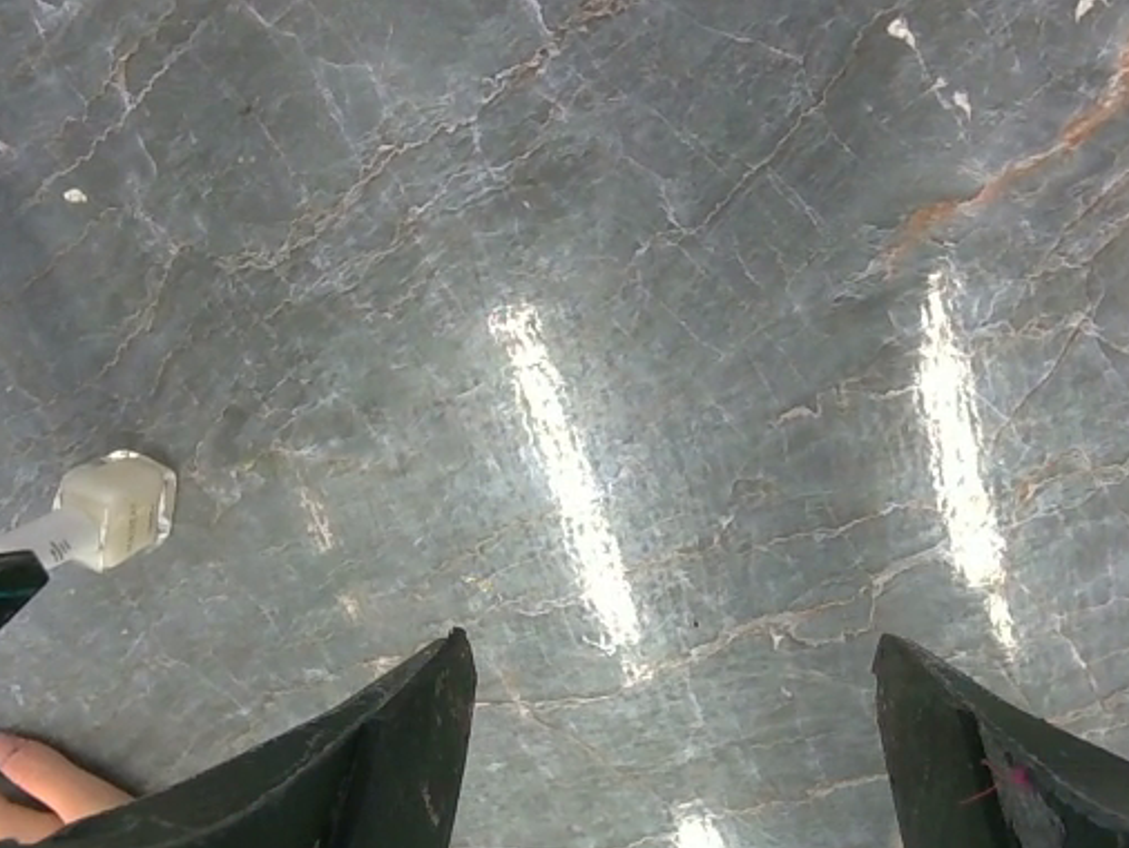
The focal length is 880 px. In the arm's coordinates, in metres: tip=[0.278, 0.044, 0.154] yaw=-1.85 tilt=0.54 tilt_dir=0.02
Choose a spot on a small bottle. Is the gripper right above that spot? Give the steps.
Small bottle: at (112, 512)
Spot straight below the gripper: (757, 446)
Offset right in the image ≈ -0.218 m
Offset up in the image ≈ -0.022 m
Image right, in the arm's axes = (cos(yaw), sin(yaw)) = (cos(-1.85), sin(-1.85)) = (-0.276, -0.961)
Image up, in the arm's axes = (-sin(yaw), cos(yaw)) = (0.961, -0.276)
Move = offset right · image right + offset up · image up = -0.218 · (-0.276, -0.961) + (-0.022) · (0.961, -0.276) = (0.039, 0.216) m
Goal = tip + move = (0.278, 0.044) + (0.039, 0.216) = (0.317, 0.260) m
Distance to move = √(0.039² + 0.216²) = 0.219 m
Lined up (within 0.02 m)? 0.219 ≥ 0.02, so no
